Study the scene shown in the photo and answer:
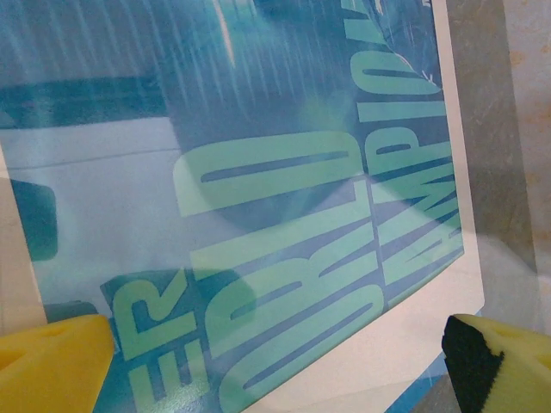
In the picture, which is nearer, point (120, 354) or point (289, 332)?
point (120, 354)

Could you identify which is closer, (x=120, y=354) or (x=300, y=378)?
(x=120, y=354)

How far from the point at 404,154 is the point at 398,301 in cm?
8.8

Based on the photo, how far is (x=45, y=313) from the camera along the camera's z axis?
0.290 ft

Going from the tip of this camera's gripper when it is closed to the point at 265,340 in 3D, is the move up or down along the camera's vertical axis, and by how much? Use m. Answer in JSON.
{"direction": "down", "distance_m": 0.018}

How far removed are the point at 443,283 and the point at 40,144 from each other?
0.240 metres

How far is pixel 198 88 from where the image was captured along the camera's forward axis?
119 mm

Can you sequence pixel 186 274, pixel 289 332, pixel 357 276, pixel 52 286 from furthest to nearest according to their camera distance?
1. pixel 357 276
2. pixel 289 332
3. pixel 186 274
4. pixel 52 286

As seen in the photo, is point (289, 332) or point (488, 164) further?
point (488, 164)

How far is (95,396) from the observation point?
89mm

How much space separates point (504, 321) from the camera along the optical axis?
30.6 centimetres

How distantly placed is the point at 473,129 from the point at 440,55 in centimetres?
7.3

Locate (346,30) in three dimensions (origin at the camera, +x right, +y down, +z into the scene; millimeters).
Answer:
(39, -92, 174)

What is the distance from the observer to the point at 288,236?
14.5 centimetres

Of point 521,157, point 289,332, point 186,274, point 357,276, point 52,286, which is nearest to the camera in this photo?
point 52,286

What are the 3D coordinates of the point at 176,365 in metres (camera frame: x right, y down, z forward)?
(-0.031, 0.052, 0.110)

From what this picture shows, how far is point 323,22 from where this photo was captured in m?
0.163

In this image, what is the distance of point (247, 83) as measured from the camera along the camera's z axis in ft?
0.438

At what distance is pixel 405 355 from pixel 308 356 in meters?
0.081

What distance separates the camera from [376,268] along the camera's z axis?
0.600ft

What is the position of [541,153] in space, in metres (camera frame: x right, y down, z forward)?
(0.305, -0.060, 0.377)

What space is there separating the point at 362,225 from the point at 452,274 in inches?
4.38

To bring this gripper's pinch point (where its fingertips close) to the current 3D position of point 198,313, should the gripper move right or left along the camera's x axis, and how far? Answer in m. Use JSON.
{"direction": "left", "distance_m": 0.026}

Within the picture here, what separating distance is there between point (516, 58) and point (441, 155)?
243 millimetres

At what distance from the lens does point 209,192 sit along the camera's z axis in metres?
0.121

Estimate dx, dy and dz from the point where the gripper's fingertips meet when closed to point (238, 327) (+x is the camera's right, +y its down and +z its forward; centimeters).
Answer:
(-1.3, 1.0, 3.3)

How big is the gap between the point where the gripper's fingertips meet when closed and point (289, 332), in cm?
5.2
